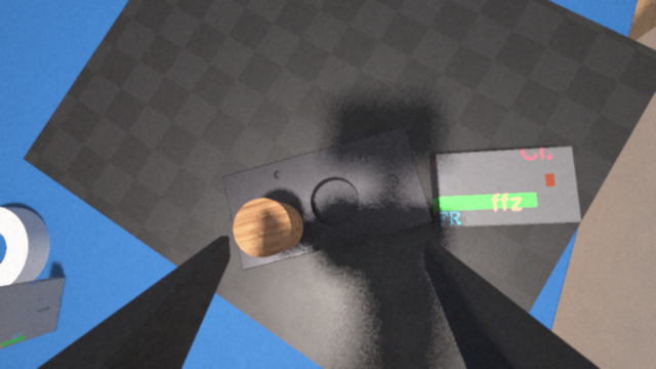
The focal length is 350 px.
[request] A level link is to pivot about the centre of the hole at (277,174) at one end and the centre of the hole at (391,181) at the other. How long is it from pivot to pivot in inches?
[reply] 3.1 inches
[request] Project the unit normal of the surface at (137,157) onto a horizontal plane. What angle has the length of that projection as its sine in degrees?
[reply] 0°
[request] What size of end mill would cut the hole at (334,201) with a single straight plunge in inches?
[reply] 1.3 inches
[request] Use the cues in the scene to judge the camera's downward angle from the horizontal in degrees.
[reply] 81°
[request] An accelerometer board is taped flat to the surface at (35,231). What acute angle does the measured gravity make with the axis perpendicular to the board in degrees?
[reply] 90°
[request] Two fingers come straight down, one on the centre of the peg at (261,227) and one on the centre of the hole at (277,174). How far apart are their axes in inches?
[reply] 1.5 inches
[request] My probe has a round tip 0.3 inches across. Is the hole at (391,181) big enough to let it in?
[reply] Yes
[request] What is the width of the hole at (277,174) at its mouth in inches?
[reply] 0.2 inches
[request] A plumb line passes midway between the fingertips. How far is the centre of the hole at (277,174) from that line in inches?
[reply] 2.5 inches
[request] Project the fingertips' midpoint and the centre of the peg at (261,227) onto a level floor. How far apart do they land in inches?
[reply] 1.7 inches
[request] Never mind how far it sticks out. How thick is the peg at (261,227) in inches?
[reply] 1.3 inches
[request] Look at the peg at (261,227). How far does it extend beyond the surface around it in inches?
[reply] 1.7 inches
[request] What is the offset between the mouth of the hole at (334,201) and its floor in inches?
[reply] 0.7 inches
